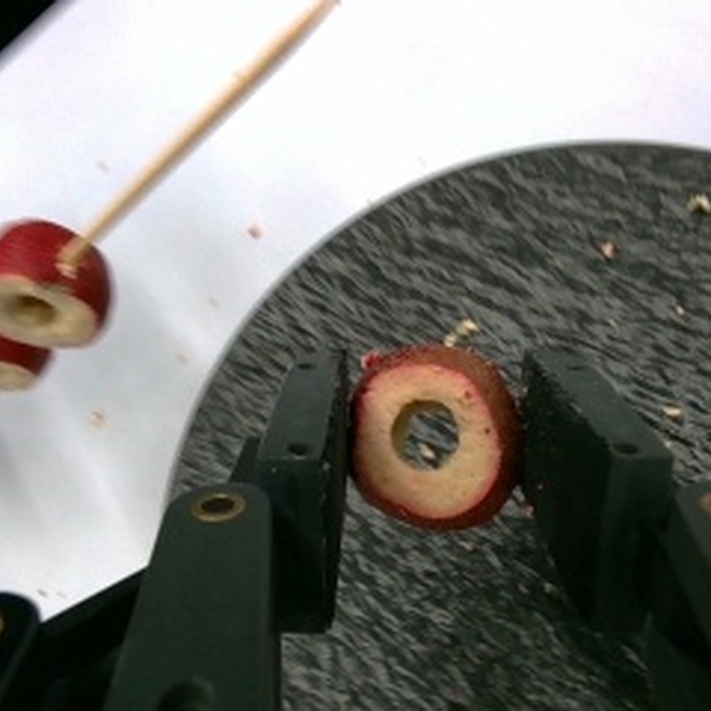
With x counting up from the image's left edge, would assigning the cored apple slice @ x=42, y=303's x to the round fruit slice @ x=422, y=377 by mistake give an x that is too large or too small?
too small

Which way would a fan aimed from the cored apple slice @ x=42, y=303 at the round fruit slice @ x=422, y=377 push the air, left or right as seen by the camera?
right

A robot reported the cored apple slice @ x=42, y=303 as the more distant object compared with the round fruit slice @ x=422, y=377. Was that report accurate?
yes

